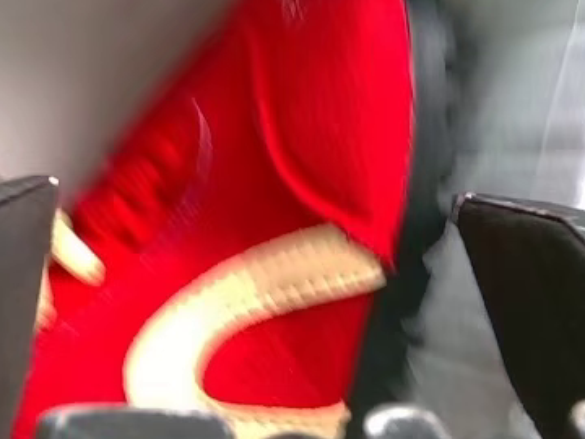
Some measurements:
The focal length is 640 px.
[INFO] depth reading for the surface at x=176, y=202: 14 cm
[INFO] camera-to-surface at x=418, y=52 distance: 12 cm
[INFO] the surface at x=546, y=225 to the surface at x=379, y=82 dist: 5 cm
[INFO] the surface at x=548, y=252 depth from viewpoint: 8 cm
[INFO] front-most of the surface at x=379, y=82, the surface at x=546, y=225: The surface at x=546, y=225
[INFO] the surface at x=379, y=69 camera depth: 12 cm
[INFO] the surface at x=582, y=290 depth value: 8 cm
